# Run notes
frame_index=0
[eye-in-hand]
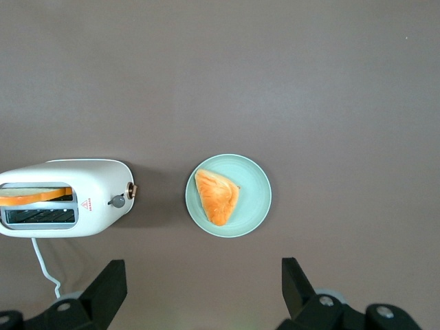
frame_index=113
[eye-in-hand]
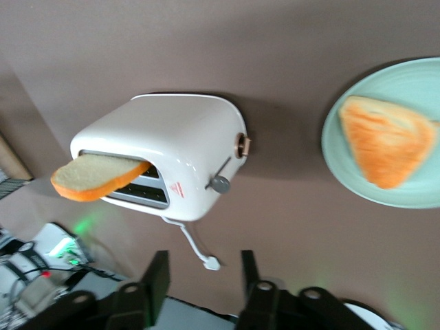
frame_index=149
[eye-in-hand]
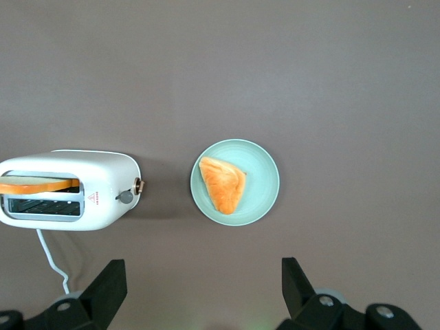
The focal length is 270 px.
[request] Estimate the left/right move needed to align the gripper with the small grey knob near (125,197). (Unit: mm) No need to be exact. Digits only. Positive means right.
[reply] -171
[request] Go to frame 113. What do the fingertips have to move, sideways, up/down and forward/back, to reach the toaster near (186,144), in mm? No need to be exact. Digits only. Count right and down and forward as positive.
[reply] [-34, -57, 165]
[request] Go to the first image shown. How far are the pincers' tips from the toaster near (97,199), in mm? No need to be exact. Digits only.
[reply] 385
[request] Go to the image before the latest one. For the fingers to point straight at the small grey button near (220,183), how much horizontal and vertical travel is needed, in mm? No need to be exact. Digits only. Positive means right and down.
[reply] [6, -10]
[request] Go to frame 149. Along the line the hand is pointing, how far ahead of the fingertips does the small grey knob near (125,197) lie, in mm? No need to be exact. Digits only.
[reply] 327
